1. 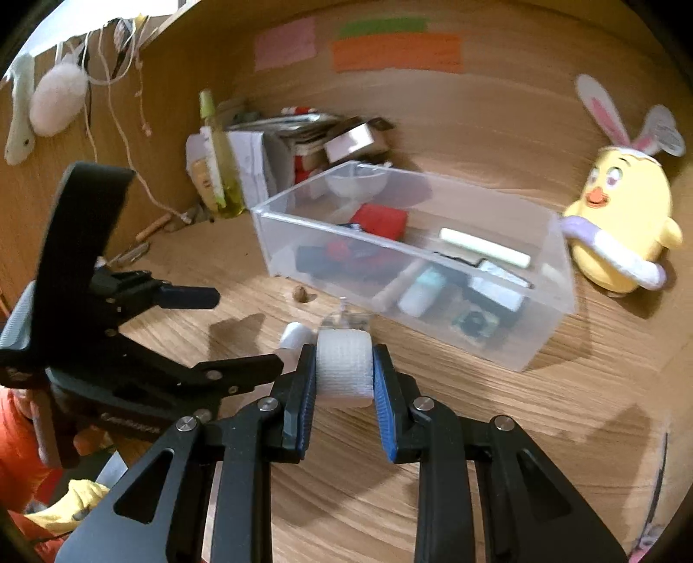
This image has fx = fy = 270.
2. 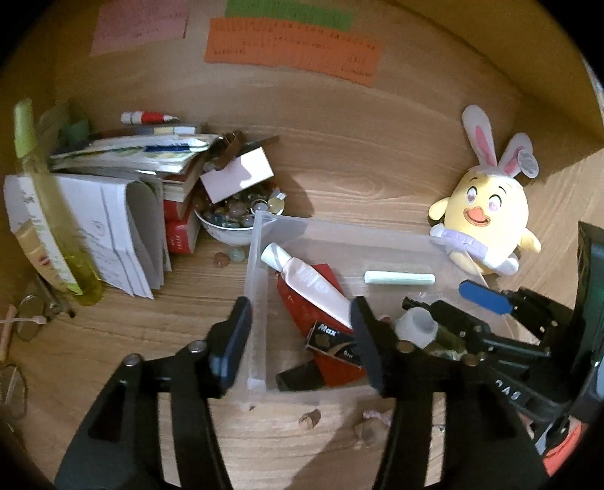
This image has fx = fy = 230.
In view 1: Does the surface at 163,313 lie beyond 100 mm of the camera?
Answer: yes
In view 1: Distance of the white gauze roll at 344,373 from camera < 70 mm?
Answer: no
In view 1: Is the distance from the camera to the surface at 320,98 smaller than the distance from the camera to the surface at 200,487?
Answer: no
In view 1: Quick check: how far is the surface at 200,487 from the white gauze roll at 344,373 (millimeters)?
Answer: Estimated: 75 mm.
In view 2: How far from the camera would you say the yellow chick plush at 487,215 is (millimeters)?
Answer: It's about 261 mm away.
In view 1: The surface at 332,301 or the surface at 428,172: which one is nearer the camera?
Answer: Closer: the surface at 332,301
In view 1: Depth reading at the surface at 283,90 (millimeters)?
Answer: Roughly 398 mm.
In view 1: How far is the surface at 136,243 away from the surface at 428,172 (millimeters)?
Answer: I'd say 530 mm.
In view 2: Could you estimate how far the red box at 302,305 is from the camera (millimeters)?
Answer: Roughly 199 mm from the viewpoint.
